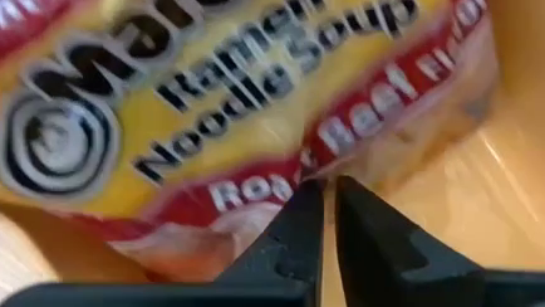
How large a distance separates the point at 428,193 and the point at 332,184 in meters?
0.060

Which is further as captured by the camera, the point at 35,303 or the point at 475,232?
the point at 475,232

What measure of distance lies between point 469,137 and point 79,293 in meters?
0.148

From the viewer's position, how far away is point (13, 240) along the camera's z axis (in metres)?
0.164

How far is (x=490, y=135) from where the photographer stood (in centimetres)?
15.1

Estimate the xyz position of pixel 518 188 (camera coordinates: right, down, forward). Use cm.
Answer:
(9.2, 1.3, 15.1)

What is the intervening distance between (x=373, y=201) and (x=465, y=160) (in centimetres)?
8.3

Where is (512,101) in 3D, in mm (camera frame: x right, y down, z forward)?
(85, -18, 141)

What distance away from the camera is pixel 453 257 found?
64mm

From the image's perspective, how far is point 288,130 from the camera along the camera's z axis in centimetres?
9.5

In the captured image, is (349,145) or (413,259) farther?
(349,145)

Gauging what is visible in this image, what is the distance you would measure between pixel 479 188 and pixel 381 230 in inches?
3.84

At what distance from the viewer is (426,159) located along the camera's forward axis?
0.483ft

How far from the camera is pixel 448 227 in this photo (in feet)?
0.502

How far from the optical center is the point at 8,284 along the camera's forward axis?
16.5 cm

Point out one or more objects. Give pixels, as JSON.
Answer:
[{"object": "red-and-yellow packet", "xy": [222, 61]}]

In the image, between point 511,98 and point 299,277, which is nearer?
point 299,277

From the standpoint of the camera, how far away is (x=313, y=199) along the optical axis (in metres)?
0.091
